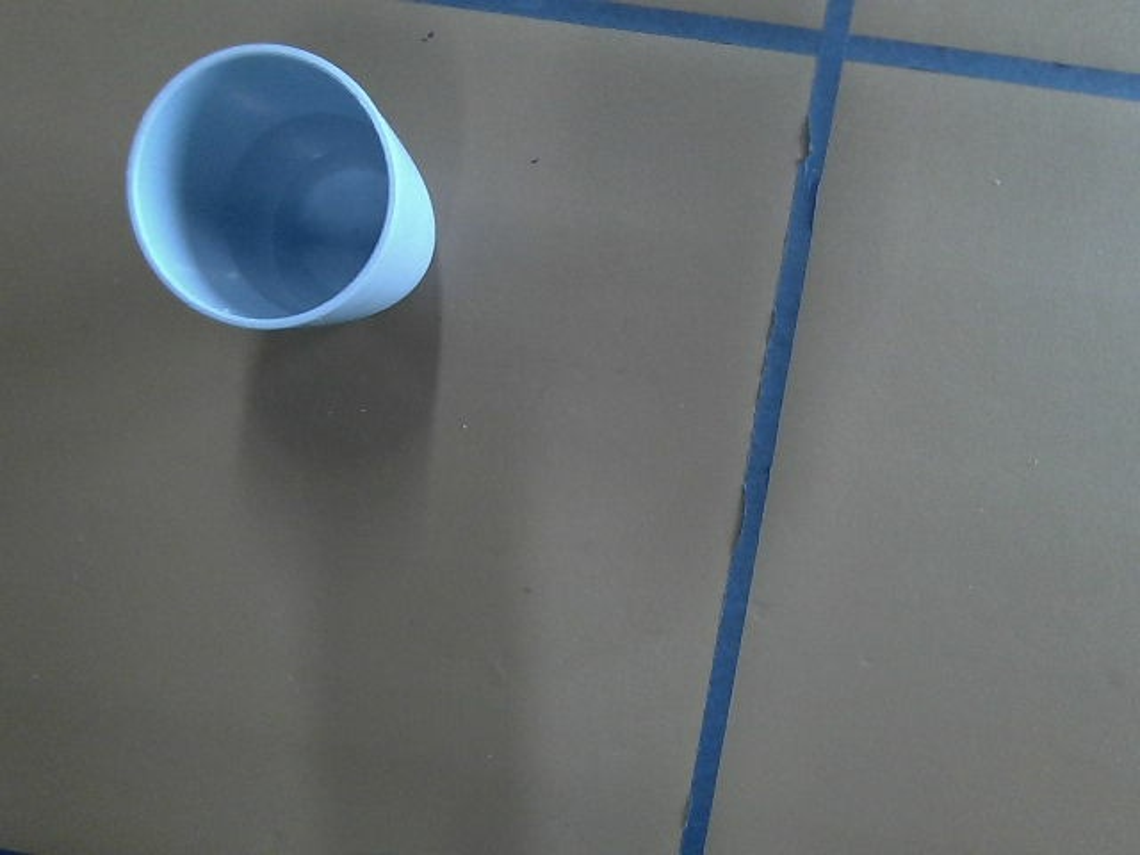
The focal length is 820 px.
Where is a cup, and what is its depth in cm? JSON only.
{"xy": [278, 203], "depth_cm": 31.7}
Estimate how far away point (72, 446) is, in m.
0.349
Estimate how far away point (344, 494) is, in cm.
34.6
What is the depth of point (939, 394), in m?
0.331
